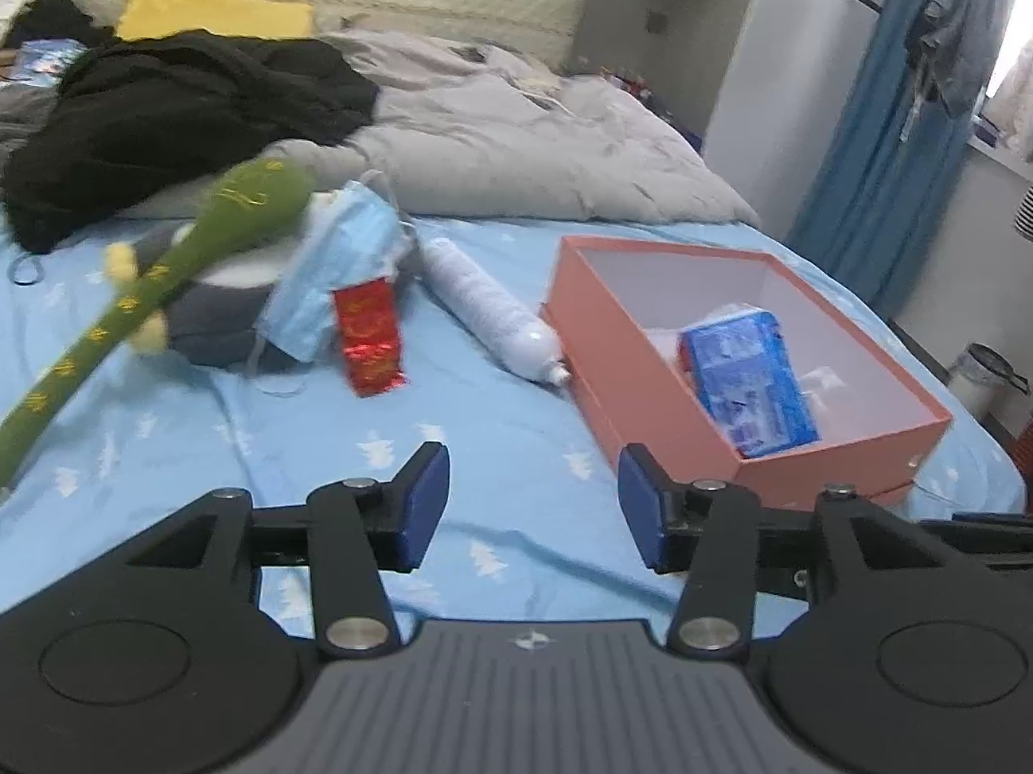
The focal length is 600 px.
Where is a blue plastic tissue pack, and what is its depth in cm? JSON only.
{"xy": [737, 366], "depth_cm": 52.8}
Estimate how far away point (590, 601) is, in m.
0.39
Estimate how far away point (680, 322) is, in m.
0.75
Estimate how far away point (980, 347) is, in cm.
185.4
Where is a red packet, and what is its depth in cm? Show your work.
Location: (366, 309)
Edge pixels: (361, 285), (378, 393)
Span in pixels = sqrt((378 - 361)^2 + (393 - 285)^2) = 109 px
Real span ≈ 9.9 cm
Distance = focal length * real span / span in pixels = 600 * 9.9 / 109 = 54.5 cm
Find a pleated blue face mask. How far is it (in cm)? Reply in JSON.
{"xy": [352, 243], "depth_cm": 53.8}
